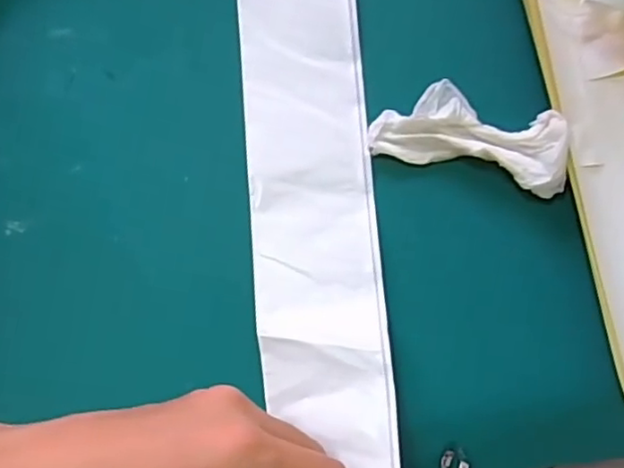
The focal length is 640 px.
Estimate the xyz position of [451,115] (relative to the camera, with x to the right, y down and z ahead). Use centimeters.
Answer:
(7.0, -5.7, 31.8)

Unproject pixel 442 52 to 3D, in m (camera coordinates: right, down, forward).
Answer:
(0.070, -0.094, 0.345)

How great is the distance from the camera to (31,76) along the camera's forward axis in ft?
1.115

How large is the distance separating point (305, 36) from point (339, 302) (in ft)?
0.461

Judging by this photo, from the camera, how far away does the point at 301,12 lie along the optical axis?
346mm

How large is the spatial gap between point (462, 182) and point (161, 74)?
0.523 ft

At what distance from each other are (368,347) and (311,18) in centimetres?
17.4

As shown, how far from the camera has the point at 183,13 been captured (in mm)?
347

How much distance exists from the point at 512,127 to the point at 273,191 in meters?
0.123

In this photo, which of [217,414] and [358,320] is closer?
[217,414]

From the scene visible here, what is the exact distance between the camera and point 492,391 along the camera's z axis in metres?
0.291

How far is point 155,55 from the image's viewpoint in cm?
34.1

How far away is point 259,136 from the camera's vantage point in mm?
328

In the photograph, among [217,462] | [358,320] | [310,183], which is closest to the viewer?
[217,462]

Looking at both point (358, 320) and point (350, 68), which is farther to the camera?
point (350, 68)

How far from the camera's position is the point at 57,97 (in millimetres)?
336

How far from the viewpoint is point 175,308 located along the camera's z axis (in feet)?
1.011

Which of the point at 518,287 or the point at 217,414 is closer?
the point at 217,414

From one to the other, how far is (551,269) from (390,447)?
0.375ft

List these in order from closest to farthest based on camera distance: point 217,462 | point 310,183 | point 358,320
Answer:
point 217,462, point 358,320, point 310,183

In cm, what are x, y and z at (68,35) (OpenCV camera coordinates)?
(-12.0, -9.7, 34.6)

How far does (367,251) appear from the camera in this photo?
30.5 centimetres

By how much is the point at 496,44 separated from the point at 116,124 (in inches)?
7.69
